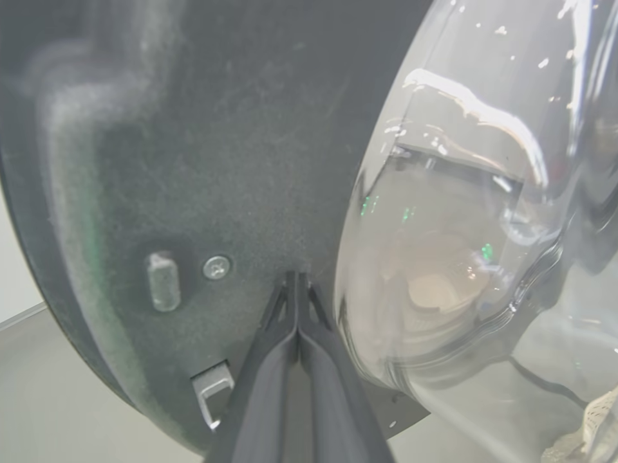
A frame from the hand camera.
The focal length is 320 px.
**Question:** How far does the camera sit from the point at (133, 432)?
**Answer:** Looks like 0.456 m.

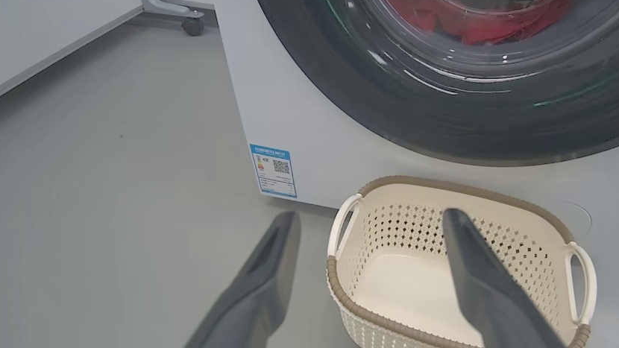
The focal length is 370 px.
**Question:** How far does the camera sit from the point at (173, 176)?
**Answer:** Looks like 0.710 m.

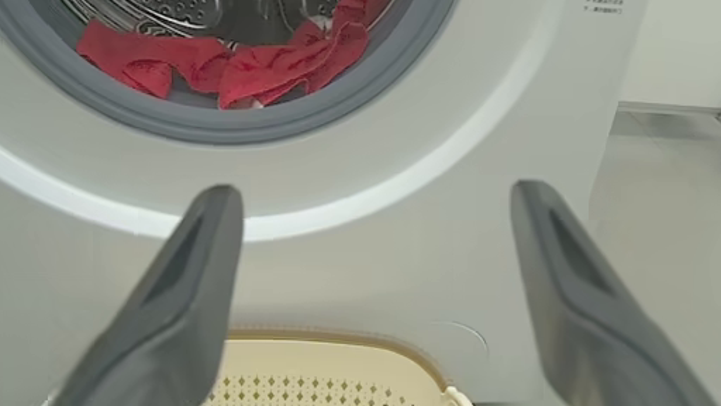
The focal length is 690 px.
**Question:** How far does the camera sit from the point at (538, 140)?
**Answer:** Looks like 0.505 m.

